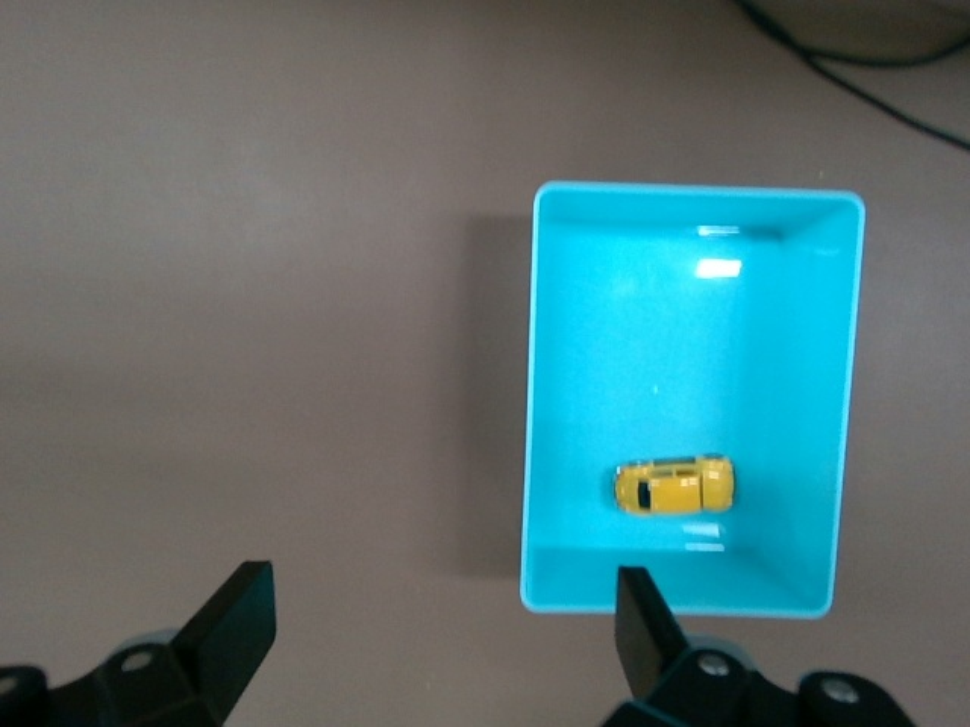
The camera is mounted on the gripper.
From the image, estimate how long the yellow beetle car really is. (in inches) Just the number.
4.2
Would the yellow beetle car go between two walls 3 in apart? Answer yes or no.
yes
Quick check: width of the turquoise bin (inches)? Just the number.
9.9
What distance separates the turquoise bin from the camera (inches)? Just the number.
20.8
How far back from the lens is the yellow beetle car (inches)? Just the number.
20.1
